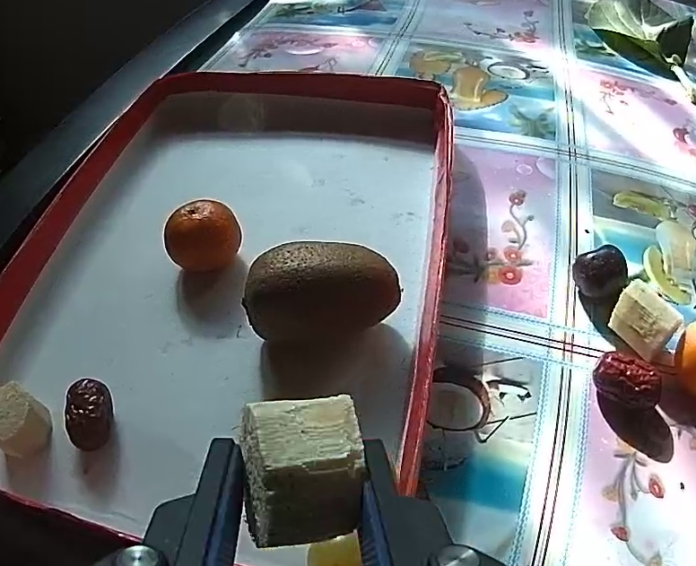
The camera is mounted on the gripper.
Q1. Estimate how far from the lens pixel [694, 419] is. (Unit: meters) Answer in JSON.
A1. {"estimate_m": 0.200}

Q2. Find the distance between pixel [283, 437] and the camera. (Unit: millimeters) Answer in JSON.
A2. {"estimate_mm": 104}

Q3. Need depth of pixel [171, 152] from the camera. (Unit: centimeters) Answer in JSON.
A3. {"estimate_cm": 33.4}

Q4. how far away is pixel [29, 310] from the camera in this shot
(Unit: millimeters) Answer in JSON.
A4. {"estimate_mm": 244}

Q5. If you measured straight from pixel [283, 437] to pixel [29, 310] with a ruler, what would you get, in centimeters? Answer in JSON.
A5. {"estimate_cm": 20.4}

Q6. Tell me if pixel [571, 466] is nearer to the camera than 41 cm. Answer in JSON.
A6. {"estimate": true}

